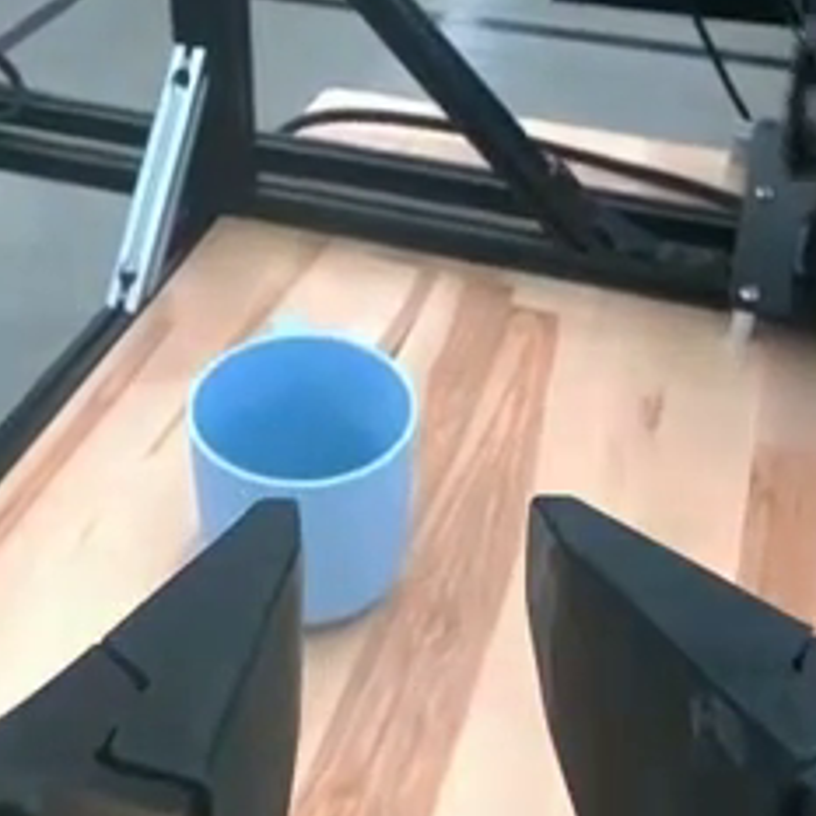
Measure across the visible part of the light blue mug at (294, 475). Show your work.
Physical span ~ 8.0 cm
Endpoints: (192, 468), (412, 484)
Span in the image = sqrt((412 - 192)**2 + (484 - 468)**2) = 221 px
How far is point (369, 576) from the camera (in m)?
0.44
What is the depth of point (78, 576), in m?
0.48
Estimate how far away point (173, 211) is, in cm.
65.4
